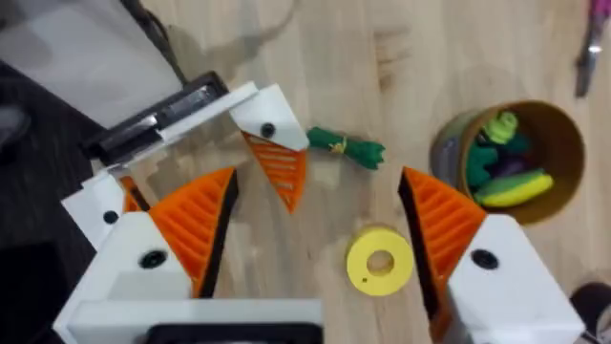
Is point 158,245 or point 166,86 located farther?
point 166,86

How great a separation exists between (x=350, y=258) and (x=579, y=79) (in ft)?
1.276

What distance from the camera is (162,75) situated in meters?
0.217

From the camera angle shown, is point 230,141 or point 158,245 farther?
point 230,141

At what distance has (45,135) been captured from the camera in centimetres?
116.0

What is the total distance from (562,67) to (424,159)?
22.5 centimetres

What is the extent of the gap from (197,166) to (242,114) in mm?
202

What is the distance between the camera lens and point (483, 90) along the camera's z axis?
0.457 metres

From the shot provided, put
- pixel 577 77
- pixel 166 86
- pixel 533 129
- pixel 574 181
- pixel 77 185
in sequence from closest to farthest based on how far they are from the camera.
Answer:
pixel 166 86
pixel 574 181
pixel 533 129
pixel 577 77
pixel 77 185

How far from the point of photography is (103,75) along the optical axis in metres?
0.189

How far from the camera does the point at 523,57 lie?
1.502ft

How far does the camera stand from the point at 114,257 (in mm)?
117

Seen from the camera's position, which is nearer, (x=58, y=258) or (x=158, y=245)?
(x=158, y=245)

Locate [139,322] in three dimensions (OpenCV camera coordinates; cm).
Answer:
(-4.4, 4.1, 9.1)

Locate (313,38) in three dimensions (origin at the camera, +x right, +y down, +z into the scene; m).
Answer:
(0.005, -0.156, 0.424)

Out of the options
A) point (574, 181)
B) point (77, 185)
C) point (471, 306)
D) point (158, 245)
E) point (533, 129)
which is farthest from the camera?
point (77, 185)

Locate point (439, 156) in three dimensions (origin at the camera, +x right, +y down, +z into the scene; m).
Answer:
(0.158, -0.013, 0.424)

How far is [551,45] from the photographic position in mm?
460

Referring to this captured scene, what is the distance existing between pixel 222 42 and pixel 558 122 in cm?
39.0

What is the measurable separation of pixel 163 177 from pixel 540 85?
50.3 centimetres

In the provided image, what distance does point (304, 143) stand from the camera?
26.0 centimetres

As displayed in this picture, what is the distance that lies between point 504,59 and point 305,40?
26.1 centimetres

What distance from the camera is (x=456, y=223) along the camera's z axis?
0.138m
